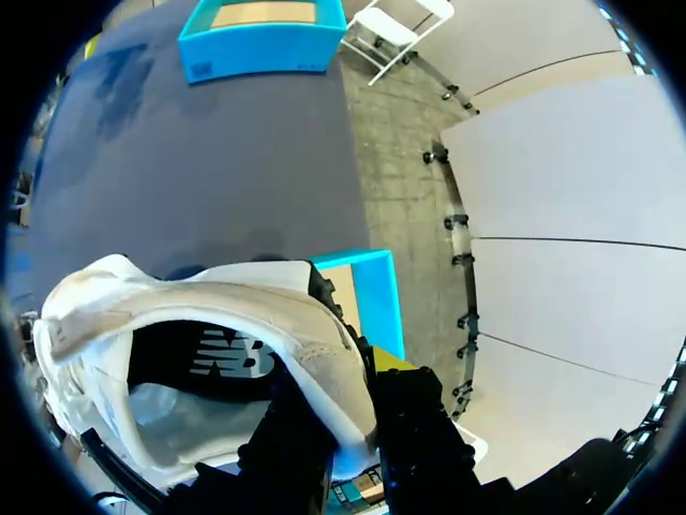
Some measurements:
Q1. Which one is closer up, the point at x=226, y=270 or the point at x=288, y=260?
A1. the point at x=226, y=270

Q2. Which is further into the scene, the point at x=217, y=105 or the point at x=378, y=202?
A2. the point at x=378, y=202

Q3. Let me know the depth of the point at x=522, y=319.
A3. 1255 millimetres

Q4. Has the point at x=523, y=255 got more than 480 millimetres of space between it and the camera? (yes/no)
A4. yes

Q5. If you measured straight from the point at x=522, y=319 to the point at x=523, y=255 with a ruler, what would you get?
A5. 469 millimetres

Q6. Give the depth of the point at x=346, y=82 relative to the camera.
A6. 1147 millimetres

